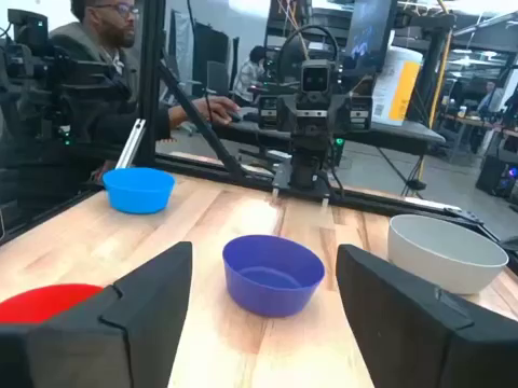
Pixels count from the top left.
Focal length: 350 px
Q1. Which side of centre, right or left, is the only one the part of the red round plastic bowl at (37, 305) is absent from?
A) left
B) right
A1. B

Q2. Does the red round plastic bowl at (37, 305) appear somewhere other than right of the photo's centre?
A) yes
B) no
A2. A

